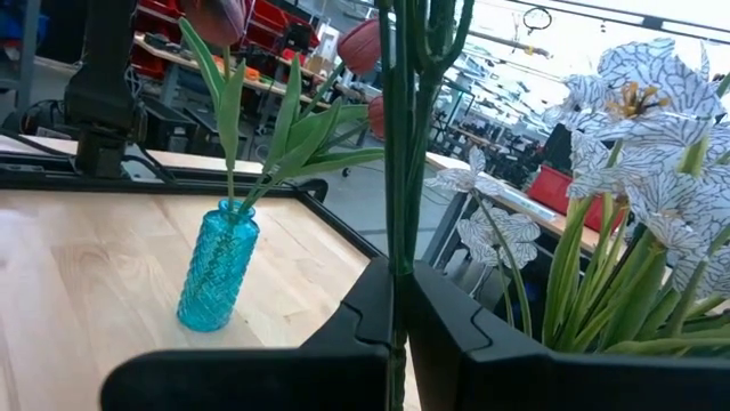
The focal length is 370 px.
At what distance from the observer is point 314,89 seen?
3.797 metres

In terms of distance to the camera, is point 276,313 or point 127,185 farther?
point 127,185

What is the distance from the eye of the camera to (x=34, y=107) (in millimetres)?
1374

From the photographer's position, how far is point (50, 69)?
3.269 metres

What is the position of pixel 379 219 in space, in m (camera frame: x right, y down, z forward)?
(0.122, 0.117, 3.558)

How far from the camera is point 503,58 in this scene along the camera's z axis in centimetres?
399.2

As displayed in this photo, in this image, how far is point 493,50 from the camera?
4047 mm

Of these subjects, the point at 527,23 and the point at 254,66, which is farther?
the point at 527,23

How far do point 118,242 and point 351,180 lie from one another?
3.982 meters

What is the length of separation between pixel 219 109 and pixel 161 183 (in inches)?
14.26

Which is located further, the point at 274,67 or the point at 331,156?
the point at 274,67

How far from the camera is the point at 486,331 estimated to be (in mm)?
64

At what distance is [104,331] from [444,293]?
36.4cm

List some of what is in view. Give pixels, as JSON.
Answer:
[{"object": "single thin green stem", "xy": [398, 228]}]

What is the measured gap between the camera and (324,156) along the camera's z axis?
303 mm

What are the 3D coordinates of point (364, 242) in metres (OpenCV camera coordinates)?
(-0.004, 0.066, 0.696)

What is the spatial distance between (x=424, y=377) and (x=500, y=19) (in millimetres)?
4639

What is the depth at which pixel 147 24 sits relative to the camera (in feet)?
11.918
